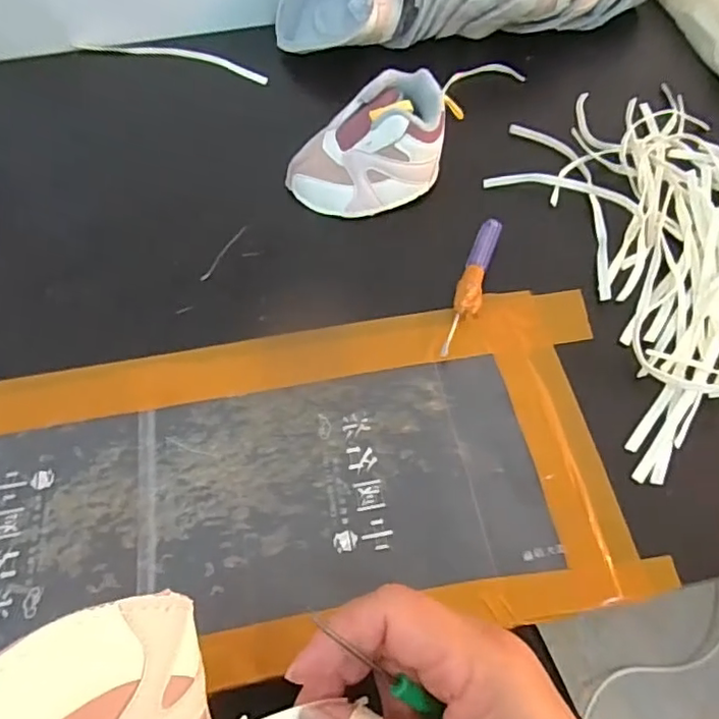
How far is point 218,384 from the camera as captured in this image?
39.5 centimetres

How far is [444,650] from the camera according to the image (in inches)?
8.21

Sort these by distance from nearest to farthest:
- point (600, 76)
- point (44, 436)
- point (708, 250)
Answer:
point (44, 436), point (708, 250), point (600, 76)

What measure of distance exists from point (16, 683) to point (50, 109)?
0.53 meters

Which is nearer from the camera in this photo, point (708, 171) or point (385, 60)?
point (708, 171)

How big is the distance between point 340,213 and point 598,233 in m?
0.20

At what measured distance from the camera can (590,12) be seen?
1.903 ft

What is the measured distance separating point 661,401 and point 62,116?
538mm

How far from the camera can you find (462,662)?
0.673ft

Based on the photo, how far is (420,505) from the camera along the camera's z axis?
1.146 feet

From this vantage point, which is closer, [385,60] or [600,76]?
[600,76]

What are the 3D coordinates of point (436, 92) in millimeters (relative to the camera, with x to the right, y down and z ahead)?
(58, -203, 458)

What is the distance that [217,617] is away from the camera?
1.052 ft

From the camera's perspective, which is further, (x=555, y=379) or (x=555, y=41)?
(x=555, y=41)

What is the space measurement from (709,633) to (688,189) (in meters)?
0.86

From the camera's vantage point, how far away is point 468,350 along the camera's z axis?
0.40 m

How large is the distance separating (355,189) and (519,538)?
27.9 centimetres

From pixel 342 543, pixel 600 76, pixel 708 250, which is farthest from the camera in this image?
pixel 600 76

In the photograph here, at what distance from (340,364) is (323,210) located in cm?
14.4

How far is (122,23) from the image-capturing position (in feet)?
1.86

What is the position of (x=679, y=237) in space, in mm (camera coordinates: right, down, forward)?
(234, -89, 440)

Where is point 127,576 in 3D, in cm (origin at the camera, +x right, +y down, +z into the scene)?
(-12.8, 12.1, 33.4)

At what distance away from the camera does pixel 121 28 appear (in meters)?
0.57
